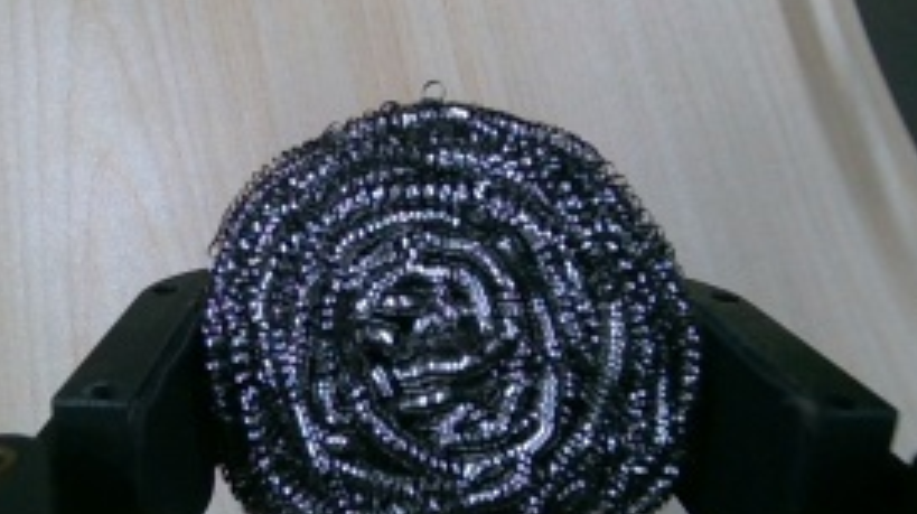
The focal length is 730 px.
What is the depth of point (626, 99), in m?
0.15
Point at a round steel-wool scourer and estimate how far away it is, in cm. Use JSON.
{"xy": [455, 340], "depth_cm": 7.6}
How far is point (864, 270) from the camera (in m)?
0.15
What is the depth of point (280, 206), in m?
0.08
